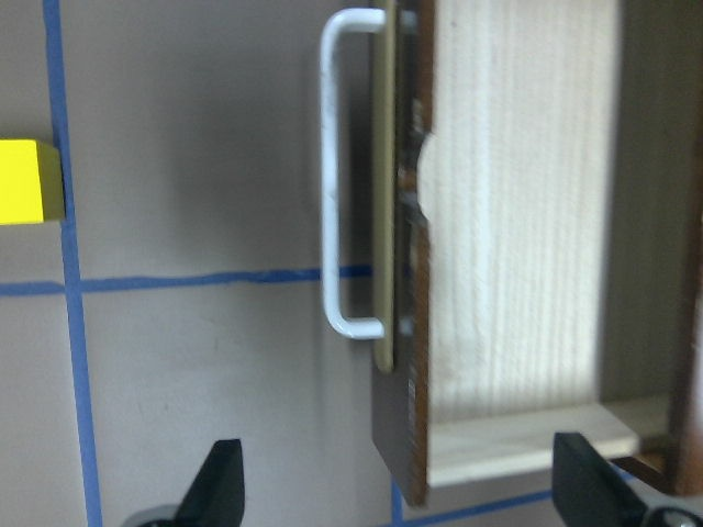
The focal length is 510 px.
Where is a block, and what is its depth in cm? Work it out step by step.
Pixel: (30, 164)
Edges: (32, 139), (32, 223)
Size in pixels = 223 - 139 = 84 px
Actual size ≈ 5.3 cm
Distance from the camera = focal length · actual size / size in pixels = 510 · 5.3 / 84 = 32.2 cm
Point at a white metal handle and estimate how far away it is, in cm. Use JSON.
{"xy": [359, 19], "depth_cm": 29.9}
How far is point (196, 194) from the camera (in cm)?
39.9
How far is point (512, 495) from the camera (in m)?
0.509
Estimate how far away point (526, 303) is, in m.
0.358
